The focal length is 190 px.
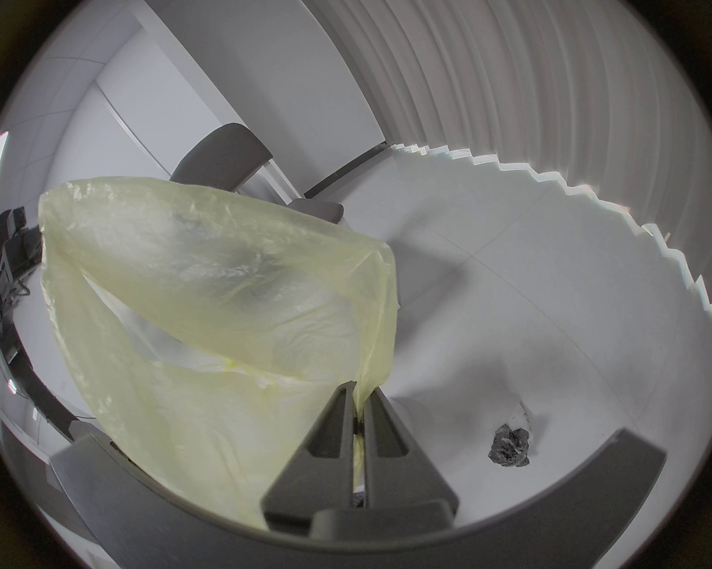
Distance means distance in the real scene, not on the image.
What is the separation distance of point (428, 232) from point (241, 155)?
0.808 m

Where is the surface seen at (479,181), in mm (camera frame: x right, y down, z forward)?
(692, -580, 881)

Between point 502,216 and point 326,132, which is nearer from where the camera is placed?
point 502,216

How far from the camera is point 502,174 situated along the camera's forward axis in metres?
0.825

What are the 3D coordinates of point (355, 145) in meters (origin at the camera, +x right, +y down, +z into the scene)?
(-0.007, -1.485, 1.762)

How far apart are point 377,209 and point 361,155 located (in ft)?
3.830

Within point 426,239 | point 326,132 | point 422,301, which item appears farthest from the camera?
point 326,132

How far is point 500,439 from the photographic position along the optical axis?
10.30 inches

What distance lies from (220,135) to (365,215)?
3.005 ft

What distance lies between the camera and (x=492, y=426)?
353 mm

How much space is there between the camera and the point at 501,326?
1.580ft

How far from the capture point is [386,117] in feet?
4.894

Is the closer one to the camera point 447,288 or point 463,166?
point 447,288

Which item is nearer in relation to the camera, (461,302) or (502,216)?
(461,302)

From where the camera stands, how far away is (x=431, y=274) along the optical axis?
2.339 ft

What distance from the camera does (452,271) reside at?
2.207ft

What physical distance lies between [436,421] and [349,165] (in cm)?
224.7

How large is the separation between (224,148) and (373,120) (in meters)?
1.845

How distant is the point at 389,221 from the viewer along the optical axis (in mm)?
1045

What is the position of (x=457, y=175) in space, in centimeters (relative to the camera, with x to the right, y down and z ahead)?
(63.0, -67.8, 100.6)

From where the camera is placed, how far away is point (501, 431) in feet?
0.950

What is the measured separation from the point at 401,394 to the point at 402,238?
682 mm

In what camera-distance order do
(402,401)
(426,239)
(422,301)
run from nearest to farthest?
1. (402,401)
2. (422,301)
3. (426,239)
